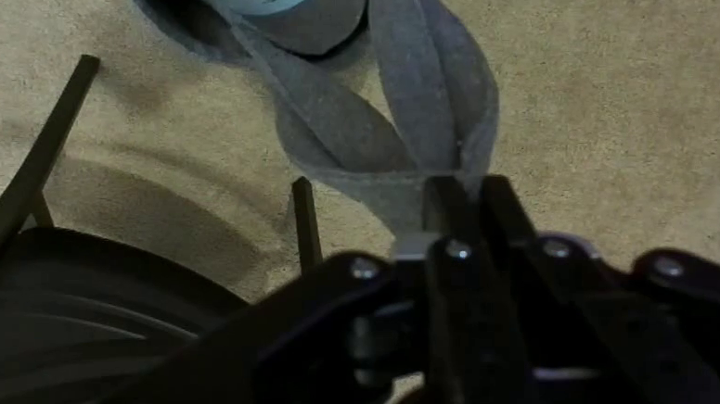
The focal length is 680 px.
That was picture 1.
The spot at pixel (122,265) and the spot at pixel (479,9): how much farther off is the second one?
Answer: By about 44.8 cm.
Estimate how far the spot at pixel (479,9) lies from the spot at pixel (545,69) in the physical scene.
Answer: Around 17.6 cm.
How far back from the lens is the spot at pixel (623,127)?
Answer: Somewhere near 131.1 cm.
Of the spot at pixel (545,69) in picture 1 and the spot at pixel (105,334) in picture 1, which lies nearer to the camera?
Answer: The spot at pixel (105,334) in picture 1 is closest.
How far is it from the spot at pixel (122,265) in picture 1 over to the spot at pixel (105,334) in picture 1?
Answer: Close to 26.5 cm.
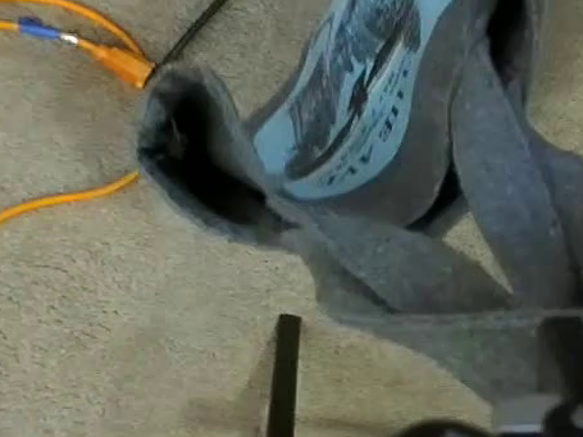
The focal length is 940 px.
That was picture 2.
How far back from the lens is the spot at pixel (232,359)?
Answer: It's roughly 117.3 cm from the lens.
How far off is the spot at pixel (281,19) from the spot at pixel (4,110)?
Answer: Best guess: 31.7 cm.
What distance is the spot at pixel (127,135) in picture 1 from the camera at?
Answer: Around 108.6 cm.
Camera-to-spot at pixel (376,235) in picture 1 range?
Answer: Looks like 128.5 cm.
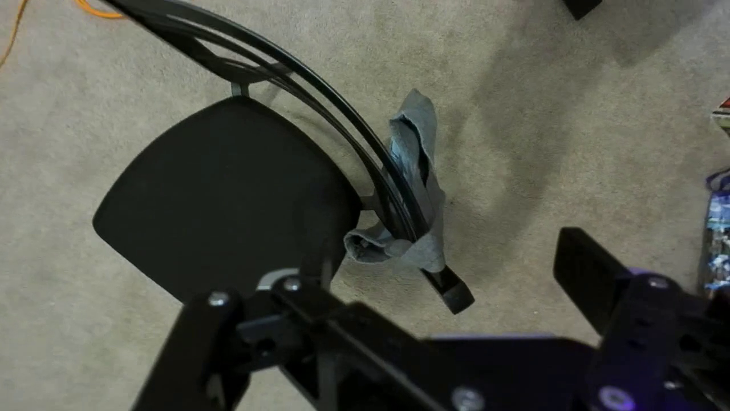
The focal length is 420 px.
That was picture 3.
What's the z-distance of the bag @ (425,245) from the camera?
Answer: I'd estimate 39.2 cm.
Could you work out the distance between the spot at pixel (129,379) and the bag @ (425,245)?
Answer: That's roughly 154.9 cm.
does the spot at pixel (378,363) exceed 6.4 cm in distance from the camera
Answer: yes
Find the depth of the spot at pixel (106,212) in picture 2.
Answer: The depth is 112.8 cm.
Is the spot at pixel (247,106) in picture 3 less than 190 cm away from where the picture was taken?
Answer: yes
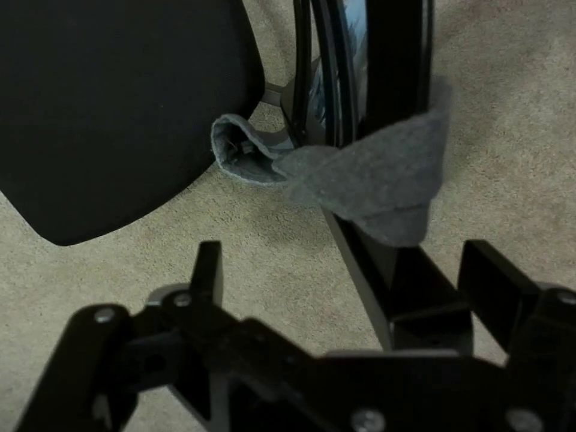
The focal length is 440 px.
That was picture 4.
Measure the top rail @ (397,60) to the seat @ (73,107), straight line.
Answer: Roughly 51.7 cm in a straight line.
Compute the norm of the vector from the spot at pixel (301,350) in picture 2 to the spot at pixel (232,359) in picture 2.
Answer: It comes to 8.5 cm.
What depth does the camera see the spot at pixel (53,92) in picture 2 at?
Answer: Depth: 109.5 cm.
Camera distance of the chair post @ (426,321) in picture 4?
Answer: That's 13.4 cm.
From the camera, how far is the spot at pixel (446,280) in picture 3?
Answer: 40.6 cm, roughly.
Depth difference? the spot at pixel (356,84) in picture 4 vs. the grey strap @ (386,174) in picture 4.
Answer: The spot at pixel (356,84) in picture 4 is farther by 7.3 cm.
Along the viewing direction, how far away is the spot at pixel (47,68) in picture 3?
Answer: Roughly 120.5 cm.
